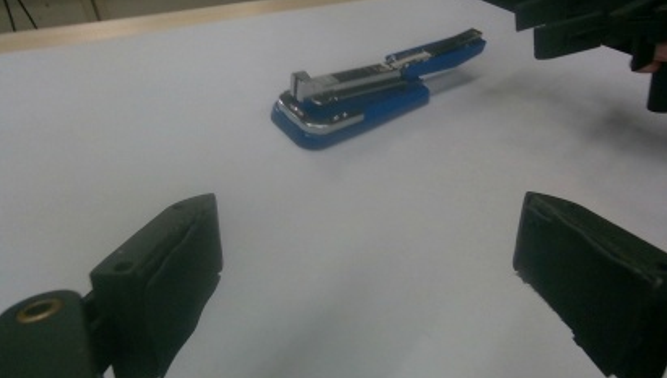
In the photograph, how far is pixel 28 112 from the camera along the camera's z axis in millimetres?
236

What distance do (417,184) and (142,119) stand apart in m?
0.196

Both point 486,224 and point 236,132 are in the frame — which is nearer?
point 486,224

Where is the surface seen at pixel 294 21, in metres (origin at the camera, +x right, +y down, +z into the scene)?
(-0.044, -0.190, 0.399)

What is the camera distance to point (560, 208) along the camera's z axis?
0.267 ft

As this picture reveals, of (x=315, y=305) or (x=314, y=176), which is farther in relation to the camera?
(x=314, y=176)

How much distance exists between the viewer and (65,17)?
114.2cm

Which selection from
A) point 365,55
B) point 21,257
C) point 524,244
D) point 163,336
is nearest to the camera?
point 163,336

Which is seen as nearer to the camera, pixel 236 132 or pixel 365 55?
pixel 236 132

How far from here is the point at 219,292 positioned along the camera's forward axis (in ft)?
0.533

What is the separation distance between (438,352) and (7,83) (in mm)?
338

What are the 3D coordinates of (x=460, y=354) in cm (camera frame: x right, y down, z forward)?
(5.6, 7.3, 15.5)

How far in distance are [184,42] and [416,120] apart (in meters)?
0.231

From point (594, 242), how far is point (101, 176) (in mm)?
232

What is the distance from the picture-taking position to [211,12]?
455 millimetres

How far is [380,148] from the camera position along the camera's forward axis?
0.253m

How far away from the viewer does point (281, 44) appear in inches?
13.93

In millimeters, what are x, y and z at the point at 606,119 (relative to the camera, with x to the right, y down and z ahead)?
(252, -64, 324)

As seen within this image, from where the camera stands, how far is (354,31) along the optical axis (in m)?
0.398

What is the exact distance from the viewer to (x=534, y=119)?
30.8 cm

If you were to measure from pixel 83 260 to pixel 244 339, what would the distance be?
8.8 cm

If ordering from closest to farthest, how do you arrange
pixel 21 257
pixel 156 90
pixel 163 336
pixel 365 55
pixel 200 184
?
pixel 163 336 → pixel 21 257 → pixel 200 184 → pixel 156 90 → pixel 365 55

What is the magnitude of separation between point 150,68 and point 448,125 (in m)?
0.252
